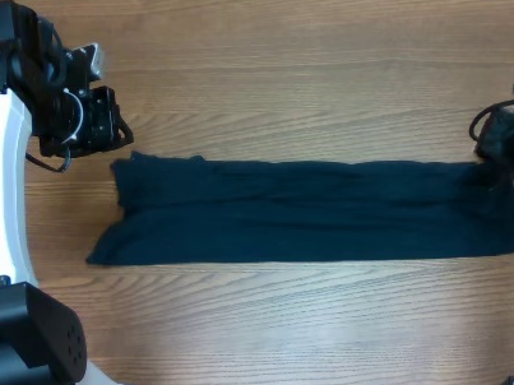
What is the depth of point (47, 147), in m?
0.687
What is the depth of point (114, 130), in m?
0.660
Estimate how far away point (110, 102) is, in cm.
66.4
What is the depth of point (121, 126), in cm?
74.3
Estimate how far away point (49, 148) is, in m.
0.686
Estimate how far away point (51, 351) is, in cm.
44.0
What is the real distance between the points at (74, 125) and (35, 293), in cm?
26.4
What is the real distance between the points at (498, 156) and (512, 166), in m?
0.027
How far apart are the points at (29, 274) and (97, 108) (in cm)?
26.6
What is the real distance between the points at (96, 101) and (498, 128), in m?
0.520
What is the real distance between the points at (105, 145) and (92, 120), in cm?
3.5
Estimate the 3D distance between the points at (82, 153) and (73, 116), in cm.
6.6
